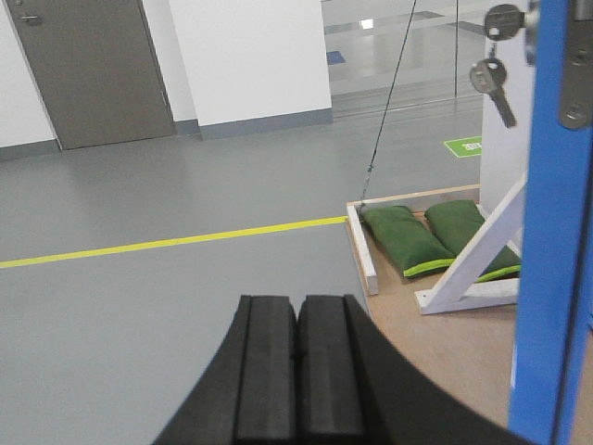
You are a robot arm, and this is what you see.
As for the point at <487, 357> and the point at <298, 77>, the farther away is the point at <298, 77>.
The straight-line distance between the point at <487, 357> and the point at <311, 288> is 0.61 metres.
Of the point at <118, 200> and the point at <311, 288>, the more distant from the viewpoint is the point at <118, 200>.
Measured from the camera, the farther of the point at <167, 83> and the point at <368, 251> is the point at <167, 83>.
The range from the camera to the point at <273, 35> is 3.01 metres.
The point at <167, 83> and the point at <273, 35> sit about 0.91 metres from each other.
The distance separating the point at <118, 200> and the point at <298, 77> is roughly 1.44 metres.
